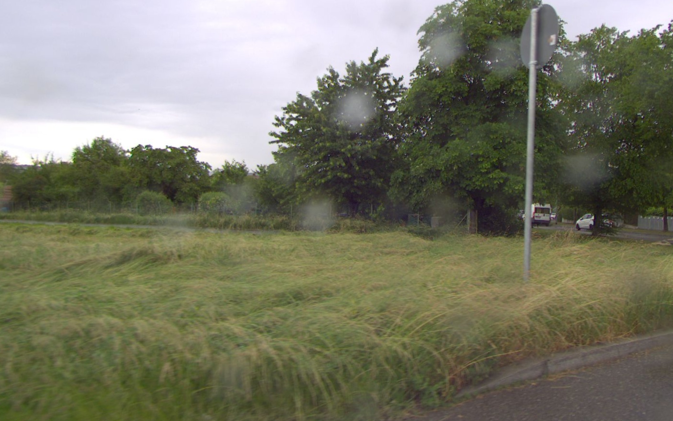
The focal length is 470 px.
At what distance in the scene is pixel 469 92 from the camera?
20470 millimetres

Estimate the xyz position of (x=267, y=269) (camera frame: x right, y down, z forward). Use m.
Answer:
(-1.20, 0.99, 8.48)

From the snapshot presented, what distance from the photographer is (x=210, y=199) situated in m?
36.3

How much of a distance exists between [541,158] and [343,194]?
10615 millimetres

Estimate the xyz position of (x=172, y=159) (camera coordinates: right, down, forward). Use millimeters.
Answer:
(-15505, -4625, 45848)

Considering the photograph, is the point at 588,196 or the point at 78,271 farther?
the point at 588,196

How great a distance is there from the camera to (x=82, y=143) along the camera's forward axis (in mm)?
51995

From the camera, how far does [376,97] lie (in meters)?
24.0

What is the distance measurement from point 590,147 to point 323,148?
42.0 ft

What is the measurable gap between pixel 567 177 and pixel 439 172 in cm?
923

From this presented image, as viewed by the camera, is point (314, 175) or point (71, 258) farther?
point (314, 175)

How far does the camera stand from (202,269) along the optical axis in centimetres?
837

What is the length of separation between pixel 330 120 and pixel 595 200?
1457 cm

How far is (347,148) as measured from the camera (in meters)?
21.1

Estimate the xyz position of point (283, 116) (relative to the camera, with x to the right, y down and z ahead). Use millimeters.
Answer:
(-2818, -4830, 25352)

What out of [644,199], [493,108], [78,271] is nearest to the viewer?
[78,271]

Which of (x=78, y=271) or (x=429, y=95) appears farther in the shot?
(x=429, y=95)

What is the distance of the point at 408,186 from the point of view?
21.1 meters

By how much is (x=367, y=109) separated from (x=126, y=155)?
30455 mm

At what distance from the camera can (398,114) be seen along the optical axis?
21346mm

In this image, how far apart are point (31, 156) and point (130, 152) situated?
56.6ft

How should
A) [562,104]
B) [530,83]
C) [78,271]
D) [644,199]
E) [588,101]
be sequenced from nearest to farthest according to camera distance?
[530,83]
[78,271]
[644,199]
[588,101]
[562,104]

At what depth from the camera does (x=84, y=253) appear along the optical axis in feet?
28.8
